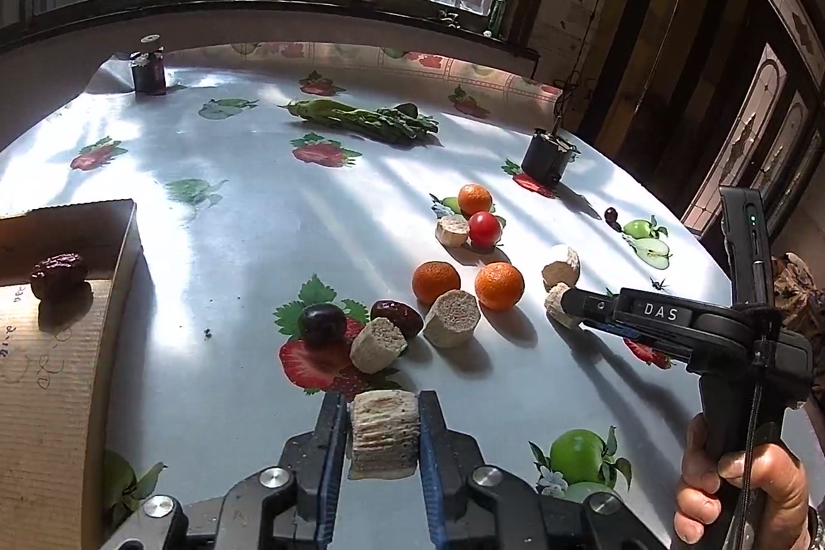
Which is nearer in depth, the small dark jar at <149, 67> or the dark plum at <321, 323>? Tell me briefly.
=> the dark plum
Can you estimate how wide the dark plum at <321, 323> actually is? Tell me briefly.
=> Maybe 0.026 m.
The dark date at <59, 274> is how far from the camera? Tell me briefly.
=> The dark date at <59, 274> sits about 0.184 m away.
What is the depth value of the black cup at <546, 158>? Tell me briefly.
=> About 0.439 m from the camera.
What is the depth value of the red tomato at <485, 228>? Tell me briefly.
=> About 0.305 m.
